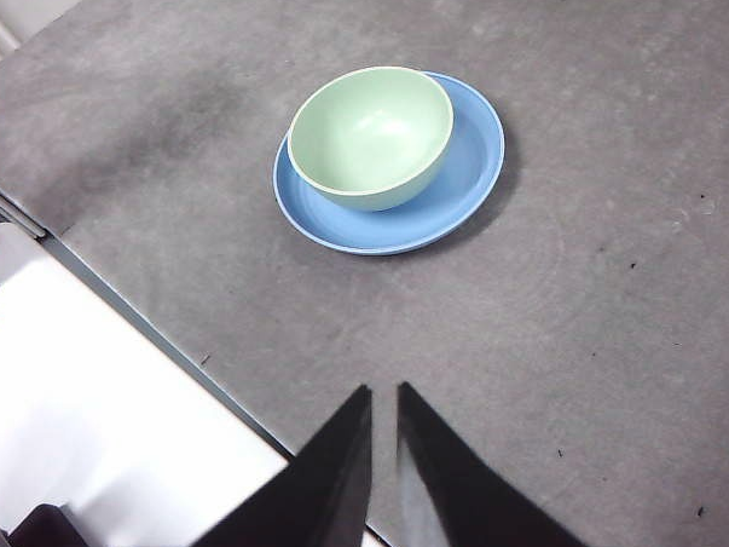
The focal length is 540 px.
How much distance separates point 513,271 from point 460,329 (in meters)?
0.06

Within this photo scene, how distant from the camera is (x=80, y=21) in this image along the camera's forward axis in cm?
71.8

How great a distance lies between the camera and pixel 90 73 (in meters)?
0.66

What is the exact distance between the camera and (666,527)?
31.1cm

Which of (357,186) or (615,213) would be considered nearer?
(615,213)

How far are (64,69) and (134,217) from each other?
0.28 metres

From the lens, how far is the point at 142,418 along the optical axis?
0.42 m

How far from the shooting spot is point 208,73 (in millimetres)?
610

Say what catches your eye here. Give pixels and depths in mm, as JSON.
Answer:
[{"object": "plate", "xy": [469, 165], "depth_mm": 459}, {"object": "bowl", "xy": [370, 134], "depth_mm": 490}]

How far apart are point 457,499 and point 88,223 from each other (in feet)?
1.77

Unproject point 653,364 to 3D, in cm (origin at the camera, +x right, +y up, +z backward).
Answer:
(19.1, -6.0, -35.6)

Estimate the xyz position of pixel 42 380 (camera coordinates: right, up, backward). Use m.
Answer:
(-0.261, -0.087, -0.453)

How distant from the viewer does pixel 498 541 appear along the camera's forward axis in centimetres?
6.7

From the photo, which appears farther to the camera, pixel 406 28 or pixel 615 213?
pixel 406 28

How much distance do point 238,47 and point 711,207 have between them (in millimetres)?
501

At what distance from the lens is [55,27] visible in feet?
2.38

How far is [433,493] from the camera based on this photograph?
7.9 cm

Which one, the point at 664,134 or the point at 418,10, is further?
the point at 418,10
